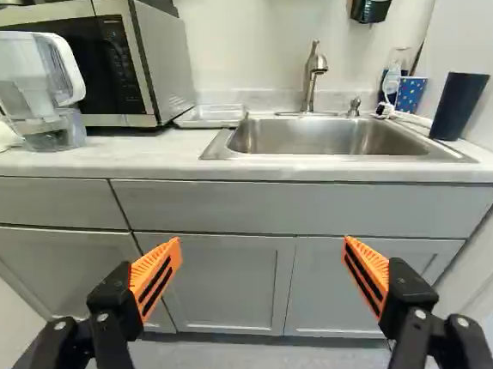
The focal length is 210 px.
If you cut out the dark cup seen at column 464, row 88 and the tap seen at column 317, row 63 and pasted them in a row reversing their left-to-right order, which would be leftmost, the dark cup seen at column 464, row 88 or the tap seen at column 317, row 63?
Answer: the dark cup
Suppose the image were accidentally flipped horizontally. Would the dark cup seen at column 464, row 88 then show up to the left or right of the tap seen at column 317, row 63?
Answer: left
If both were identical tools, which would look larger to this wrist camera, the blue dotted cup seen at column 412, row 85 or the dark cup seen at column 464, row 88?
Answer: the dark cup
